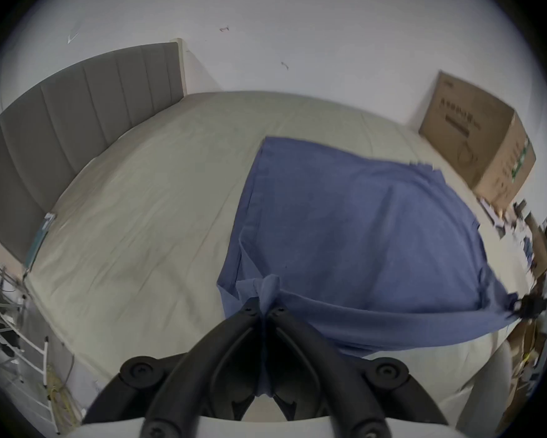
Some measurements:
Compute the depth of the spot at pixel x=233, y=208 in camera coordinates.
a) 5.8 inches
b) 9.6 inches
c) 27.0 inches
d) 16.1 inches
b)
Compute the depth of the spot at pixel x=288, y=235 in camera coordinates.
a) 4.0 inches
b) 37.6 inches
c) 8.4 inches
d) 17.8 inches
c)
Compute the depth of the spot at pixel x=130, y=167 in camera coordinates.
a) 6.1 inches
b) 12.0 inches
b)
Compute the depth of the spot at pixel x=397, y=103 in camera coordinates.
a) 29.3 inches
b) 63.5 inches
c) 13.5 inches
a)
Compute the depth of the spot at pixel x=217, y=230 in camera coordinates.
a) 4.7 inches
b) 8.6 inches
b)
